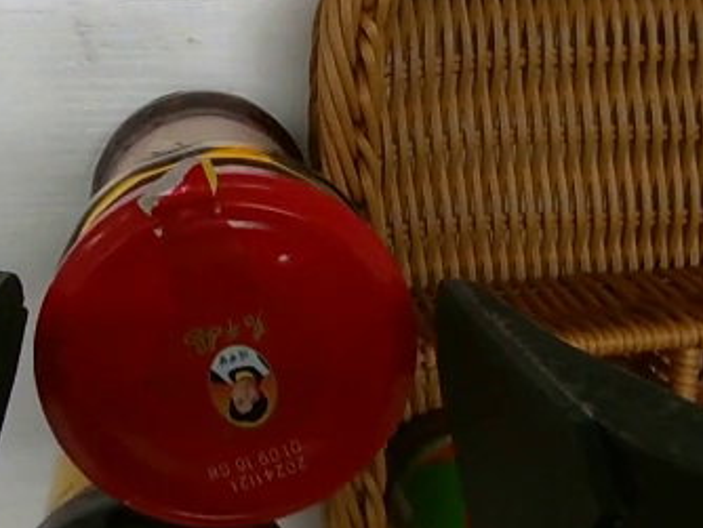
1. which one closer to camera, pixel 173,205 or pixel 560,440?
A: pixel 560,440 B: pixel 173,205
A
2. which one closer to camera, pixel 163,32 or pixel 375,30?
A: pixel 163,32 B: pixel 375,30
B
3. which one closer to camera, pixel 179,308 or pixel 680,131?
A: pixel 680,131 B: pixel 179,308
B
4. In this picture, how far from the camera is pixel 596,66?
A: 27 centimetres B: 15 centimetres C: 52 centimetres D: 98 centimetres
A
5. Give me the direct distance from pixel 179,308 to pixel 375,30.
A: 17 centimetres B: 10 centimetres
B
